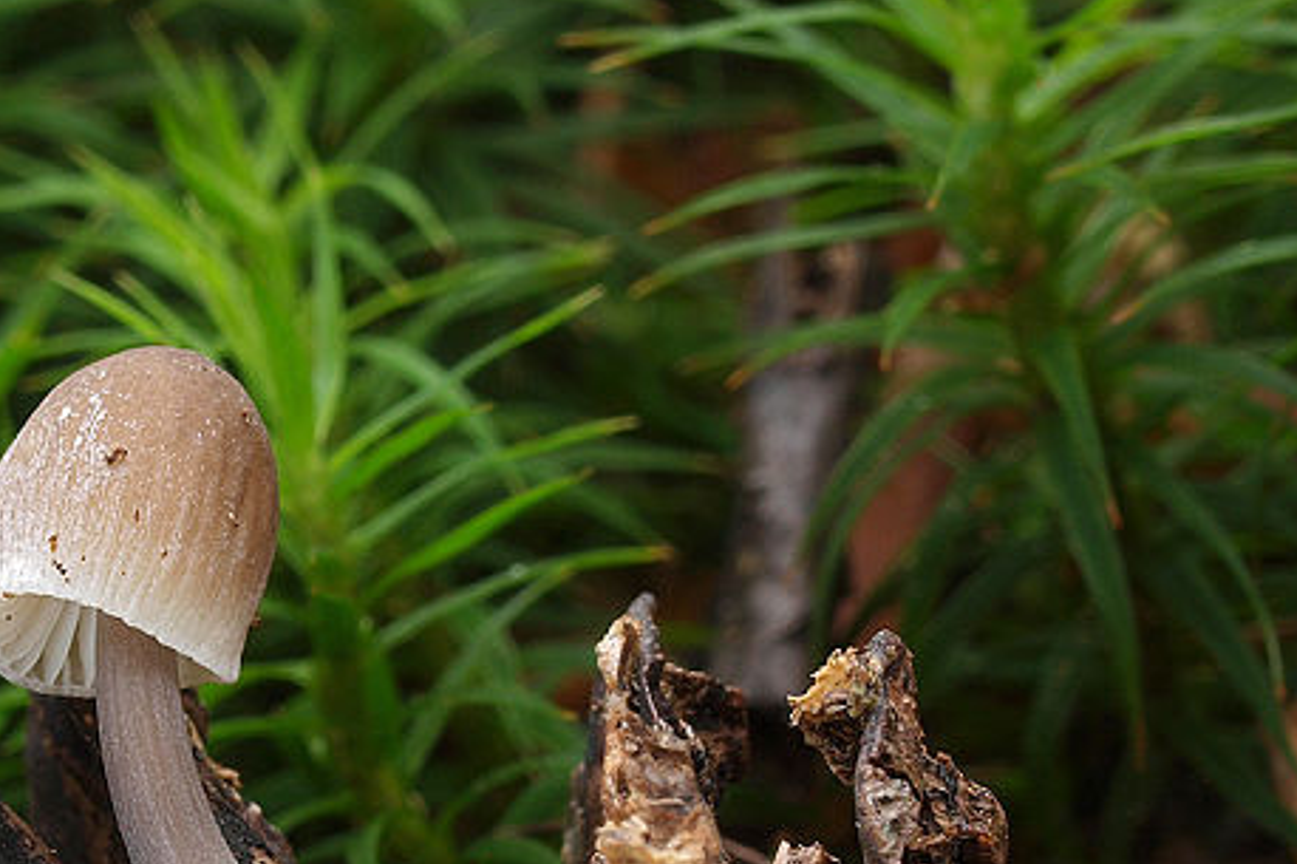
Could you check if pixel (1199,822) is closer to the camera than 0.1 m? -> Nope.
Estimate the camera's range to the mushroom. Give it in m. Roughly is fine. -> 0.10
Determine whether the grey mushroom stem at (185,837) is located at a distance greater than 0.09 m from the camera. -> Yep.
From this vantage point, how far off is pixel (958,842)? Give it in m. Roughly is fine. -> 0.10
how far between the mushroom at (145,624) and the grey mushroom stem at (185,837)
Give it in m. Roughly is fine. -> 0.01
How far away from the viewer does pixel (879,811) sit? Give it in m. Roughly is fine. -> 0.10
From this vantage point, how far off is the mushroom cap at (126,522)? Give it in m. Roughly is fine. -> 0.10
